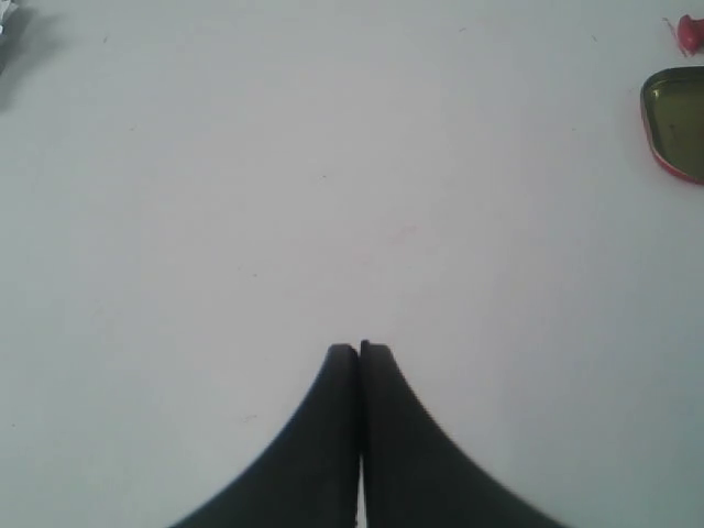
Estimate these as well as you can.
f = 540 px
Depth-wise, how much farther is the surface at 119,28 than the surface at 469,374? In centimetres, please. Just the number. 17.9
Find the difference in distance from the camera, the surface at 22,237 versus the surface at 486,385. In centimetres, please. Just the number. 8.0
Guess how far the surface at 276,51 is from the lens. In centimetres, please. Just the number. 40.5
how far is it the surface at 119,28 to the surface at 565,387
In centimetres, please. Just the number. 41.9
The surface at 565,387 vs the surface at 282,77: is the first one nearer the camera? yes
